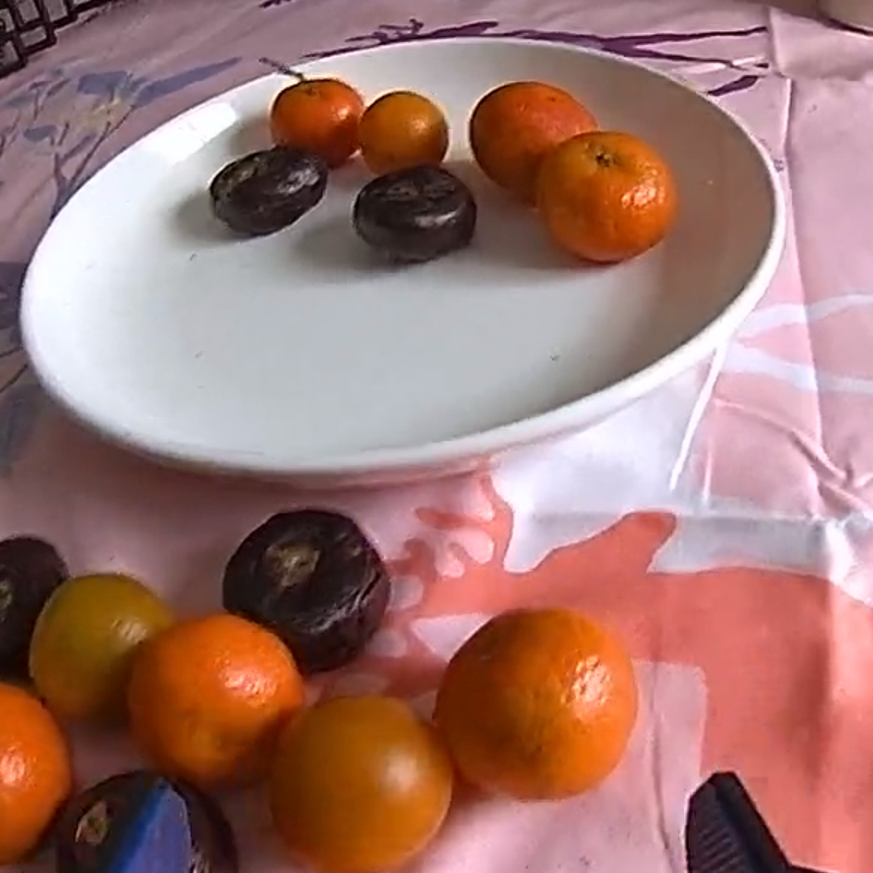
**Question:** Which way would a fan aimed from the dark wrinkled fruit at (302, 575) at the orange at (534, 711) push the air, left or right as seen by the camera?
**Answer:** right

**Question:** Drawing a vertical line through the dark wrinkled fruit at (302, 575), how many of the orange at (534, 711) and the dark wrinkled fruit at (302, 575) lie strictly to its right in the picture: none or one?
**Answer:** one

